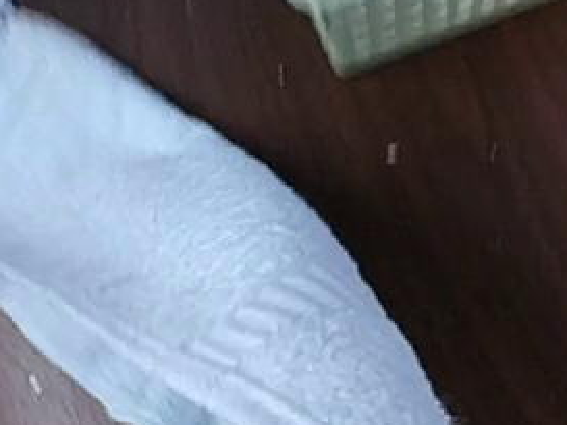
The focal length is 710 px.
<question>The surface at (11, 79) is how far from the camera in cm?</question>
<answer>42 cm.</answer>
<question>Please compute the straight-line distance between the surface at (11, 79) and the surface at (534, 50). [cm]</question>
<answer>32 cm.</answer>
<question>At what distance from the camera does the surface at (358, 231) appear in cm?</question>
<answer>36 cm.</answer>
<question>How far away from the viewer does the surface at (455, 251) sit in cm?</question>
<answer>34 cm.</answer>
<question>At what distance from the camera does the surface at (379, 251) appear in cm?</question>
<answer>35 cm.</answer>
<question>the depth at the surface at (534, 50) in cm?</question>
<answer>37 cm.</answer>
